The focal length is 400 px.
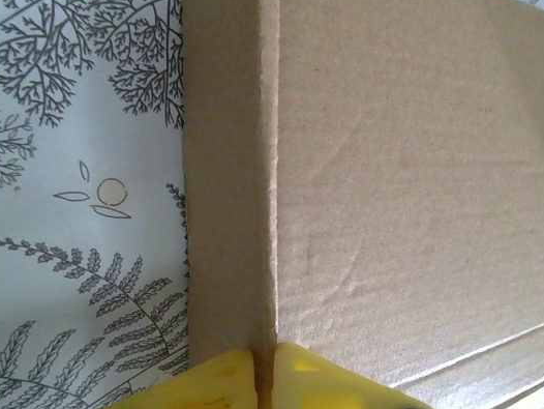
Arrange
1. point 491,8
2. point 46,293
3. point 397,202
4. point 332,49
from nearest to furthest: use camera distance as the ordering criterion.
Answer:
point 46,293 < point 332,49 < point 397,202 < point 491,8

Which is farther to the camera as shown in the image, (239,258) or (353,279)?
(353,279)

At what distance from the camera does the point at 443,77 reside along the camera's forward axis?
149 millimetres

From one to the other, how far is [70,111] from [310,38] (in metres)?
0.064

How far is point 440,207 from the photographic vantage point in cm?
15.2

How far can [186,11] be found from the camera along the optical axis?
108 millimetres

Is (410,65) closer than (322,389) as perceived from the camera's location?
No

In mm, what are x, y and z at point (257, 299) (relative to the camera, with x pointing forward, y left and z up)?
(98, 4, -23)

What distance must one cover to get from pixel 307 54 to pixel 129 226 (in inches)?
2.61

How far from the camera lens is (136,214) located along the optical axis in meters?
0.106

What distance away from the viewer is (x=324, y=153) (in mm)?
116

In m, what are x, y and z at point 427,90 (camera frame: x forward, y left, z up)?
(0.144, -0.054, 0.040)

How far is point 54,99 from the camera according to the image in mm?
92

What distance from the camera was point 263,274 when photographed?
0.320ft

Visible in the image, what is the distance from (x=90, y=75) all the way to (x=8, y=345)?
0.220 ft

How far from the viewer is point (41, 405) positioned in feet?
0.312

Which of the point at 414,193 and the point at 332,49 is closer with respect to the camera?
the point at 332,49

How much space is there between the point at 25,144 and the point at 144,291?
0.048 m

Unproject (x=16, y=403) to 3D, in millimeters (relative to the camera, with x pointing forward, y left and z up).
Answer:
(92, 61, -48)

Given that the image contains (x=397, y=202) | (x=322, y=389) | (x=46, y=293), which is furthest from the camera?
(x=397, y=202)

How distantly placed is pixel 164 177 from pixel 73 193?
0.95 inches

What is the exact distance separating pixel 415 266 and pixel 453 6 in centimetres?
9.5

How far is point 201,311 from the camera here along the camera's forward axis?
114 millimetres
